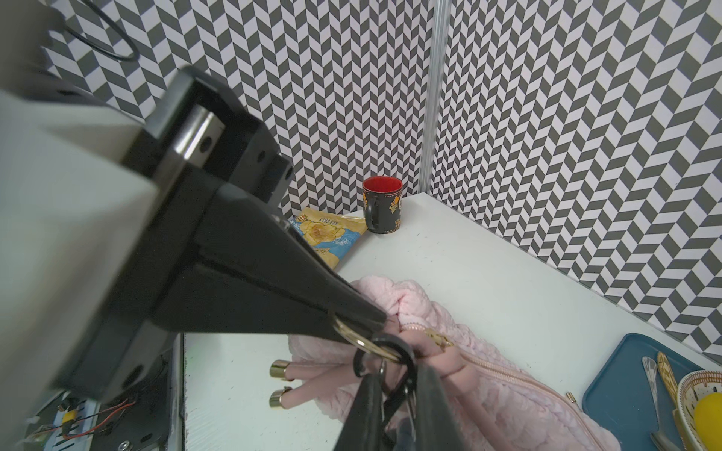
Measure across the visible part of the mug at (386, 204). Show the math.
Actual size ≈ 8.8 cm
Endpoints: (364, 204), (400, 204)
Apparent size = 400 − 364 = 36 px
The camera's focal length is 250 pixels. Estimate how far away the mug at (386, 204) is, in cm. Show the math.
Depth = focal length × actual size / apparent size = 250 × 8.8 / 36 = 61.1 cm
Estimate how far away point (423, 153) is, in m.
0.807
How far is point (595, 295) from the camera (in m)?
0.506
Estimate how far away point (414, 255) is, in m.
0.584
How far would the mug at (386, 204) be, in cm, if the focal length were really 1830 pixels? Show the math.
Depth = focal length × actual size / apparent size = 1830 × 8.8 / 36 = 447.3 cm
